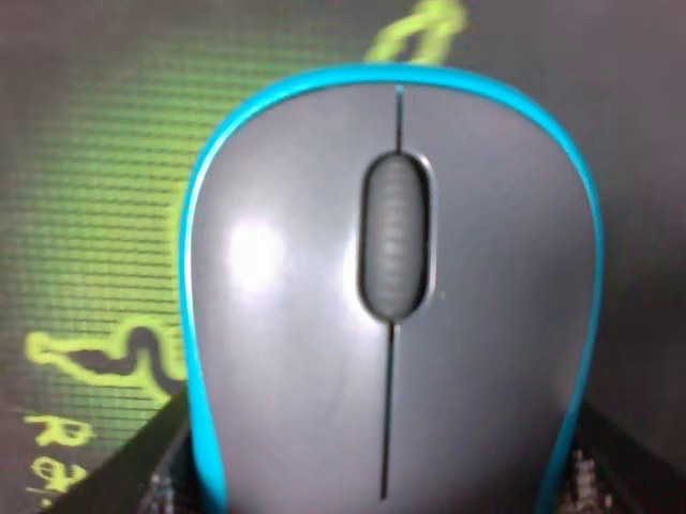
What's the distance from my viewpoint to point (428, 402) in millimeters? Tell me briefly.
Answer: Depth: 96 mm.
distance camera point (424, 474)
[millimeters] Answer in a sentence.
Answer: It's about 98 mm away.
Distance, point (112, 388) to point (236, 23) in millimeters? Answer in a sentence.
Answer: That's roughly 112 mm.
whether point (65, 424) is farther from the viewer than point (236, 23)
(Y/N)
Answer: Y
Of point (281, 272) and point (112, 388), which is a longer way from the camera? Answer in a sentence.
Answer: Point (112, 388) is the more distant one.
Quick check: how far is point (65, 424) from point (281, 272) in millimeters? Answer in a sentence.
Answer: I'd say 138 mm.
